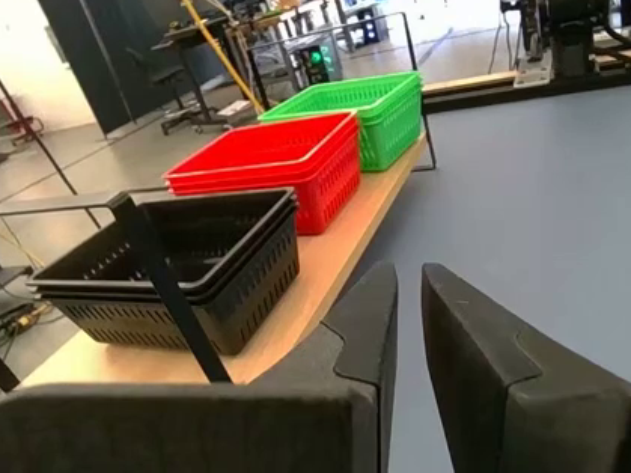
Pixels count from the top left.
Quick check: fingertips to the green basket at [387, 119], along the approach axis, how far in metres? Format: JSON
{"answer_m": 0.379}

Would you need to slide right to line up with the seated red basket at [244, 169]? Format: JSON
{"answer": false}

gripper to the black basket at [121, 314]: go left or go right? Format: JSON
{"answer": "left"}

